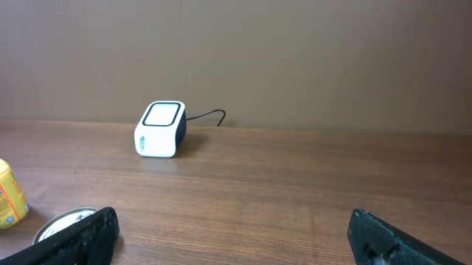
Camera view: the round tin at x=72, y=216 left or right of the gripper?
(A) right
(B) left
(B) left
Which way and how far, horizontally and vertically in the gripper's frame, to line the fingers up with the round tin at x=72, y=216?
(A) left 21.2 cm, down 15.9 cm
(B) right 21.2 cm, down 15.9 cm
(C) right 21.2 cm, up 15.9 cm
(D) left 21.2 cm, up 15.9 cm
(A) left 21.2 cm, down 15.9 cm
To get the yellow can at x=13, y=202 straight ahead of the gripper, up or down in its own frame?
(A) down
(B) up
(A) down
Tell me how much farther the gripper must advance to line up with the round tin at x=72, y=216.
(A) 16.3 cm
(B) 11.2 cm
(A) 16.3 cm
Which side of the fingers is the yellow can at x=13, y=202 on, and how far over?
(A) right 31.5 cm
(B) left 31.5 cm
(B) left 31.5 cm
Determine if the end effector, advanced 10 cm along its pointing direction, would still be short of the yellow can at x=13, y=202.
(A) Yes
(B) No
(A) Yes
